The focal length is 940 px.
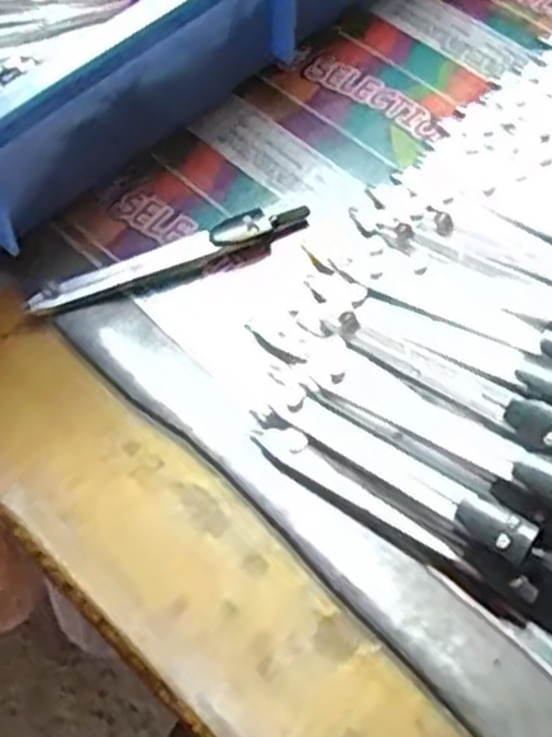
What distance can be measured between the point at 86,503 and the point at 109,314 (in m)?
0.071

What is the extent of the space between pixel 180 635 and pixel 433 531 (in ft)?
0.271

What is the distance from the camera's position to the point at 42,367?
0.337 metres

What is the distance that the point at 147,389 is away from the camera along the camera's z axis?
0.330 m

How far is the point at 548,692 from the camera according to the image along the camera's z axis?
28.1 cm

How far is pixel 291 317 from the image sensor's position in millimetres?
349

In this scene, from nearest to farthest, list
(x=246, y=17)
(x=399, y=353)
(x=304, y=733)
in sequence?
1. (x=304, y=733)
2. (x=399, y=353)
3. (x=246, y=17)

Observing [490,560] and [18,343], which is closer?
[490,560]

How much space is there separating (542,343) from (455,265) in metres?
0.045

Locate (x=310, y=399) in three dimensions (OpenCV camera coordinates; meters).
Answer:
(0.011, 0.010, 0.320)

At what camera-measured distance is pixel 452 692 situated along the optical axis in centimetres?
28.4

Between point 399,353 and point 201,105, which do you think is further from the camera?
point 201,105

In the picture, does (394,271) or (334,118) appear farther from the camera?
(334,118)

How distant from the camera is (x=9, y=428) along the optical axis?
12.74 inches

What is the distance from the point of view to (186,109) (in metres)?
0.389

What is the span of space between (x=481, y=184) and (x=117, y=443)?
166mm

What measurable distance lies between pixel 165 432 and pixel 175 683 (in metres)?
0.081

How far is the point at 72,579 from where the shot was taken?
30.2 centimetres

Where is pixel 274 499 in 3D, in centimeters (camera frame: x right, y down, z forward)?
(-0.1, 4.1, 30.8)

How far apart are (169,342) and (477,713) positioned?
6.05 inches

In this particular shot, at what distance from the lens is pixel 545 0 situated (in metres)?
0.435

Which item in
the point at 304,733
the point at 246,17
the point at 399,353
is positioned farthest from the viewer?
the point at 246,17

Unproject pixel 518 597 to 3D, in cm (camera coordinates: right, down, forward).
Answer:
(7.1, 6.6, 29.0)
